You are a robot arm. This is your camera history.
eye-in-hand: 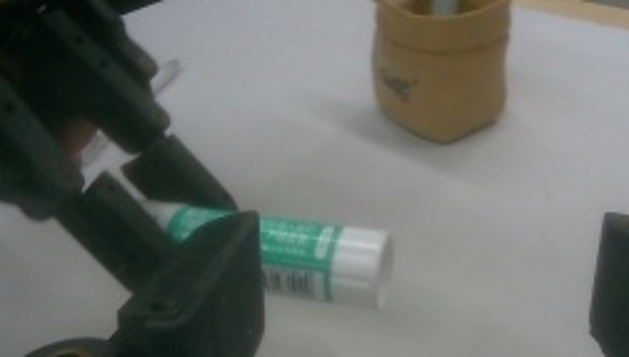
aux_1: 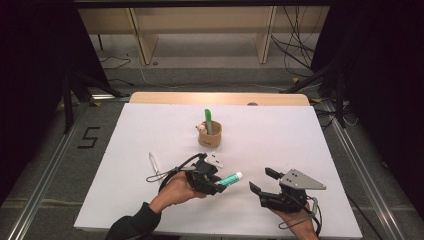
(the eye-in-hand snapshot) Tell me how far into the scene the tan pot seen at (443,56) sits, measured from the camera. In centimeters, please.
28.4 centimetres.
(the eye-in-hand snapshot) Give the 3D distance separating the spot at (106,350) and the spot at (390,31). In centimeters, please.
26.2 centimetres.
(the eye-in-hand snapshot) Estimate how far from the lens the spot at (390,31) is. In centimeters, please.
29.9 centimetres.
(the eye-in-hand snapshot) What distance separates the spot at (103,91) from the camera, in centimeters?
19.5 centimetres.
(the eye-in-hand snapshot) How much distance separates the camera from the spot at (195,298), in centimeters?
7.2 centimetres.
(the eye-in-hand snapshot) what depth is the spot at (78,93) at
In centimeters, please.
19.7 centimetres.
